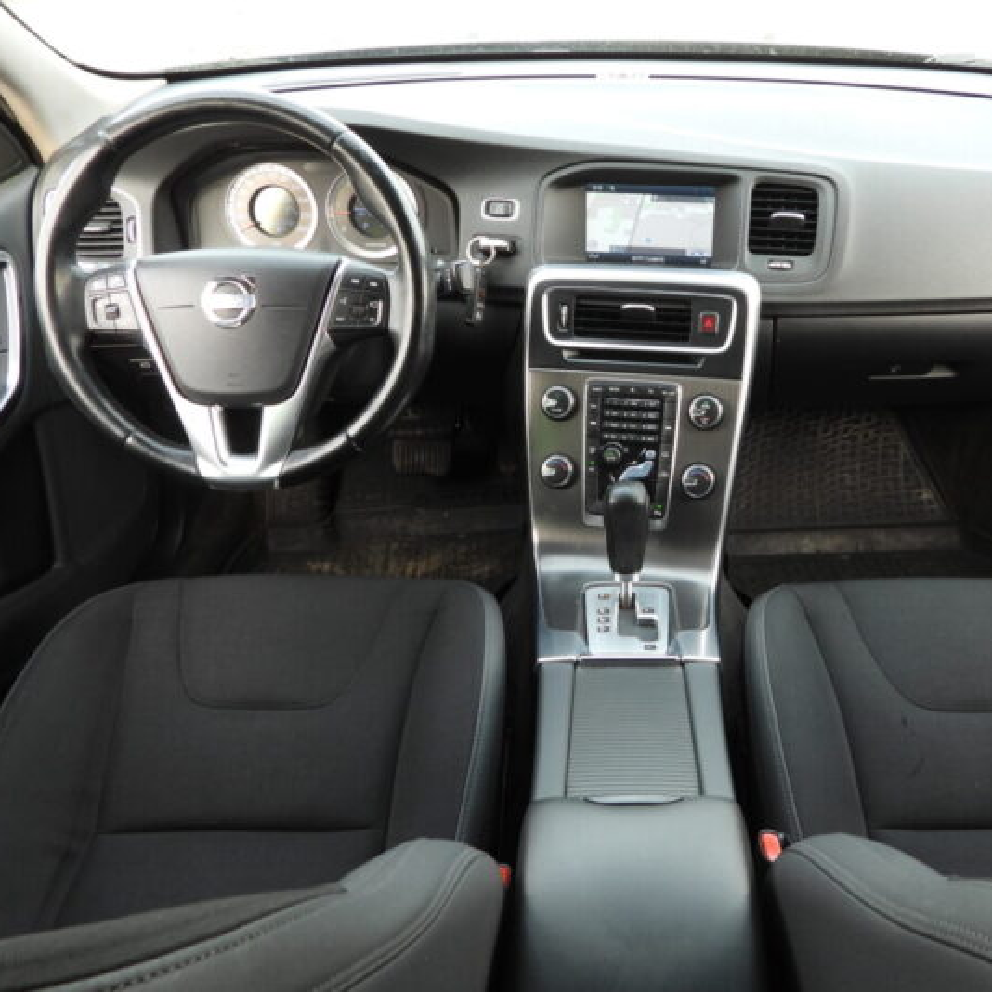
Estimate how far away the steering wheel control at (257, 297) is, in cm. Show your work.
Edge pixels: (234, 86), (234, 490)
Physical span ≈ 39.9 cm
Span in pixels = 490 − 86 = 404 px
Focal length ≈ 920 px
Depth = focal length × physical span / span in pixels = 920 × 39.9 / 404 = 90.9 cm
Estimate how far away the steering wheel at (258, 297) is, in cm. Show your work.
Edge pixels: (34, 287), (434, 287)
Physical span ≈ 39.4 cm
Span in pixels = 434 − 34 = 400 px
Depth = focal length × physical span / span in pixels = 920 × 39.4 / 400 = 90.6 cm
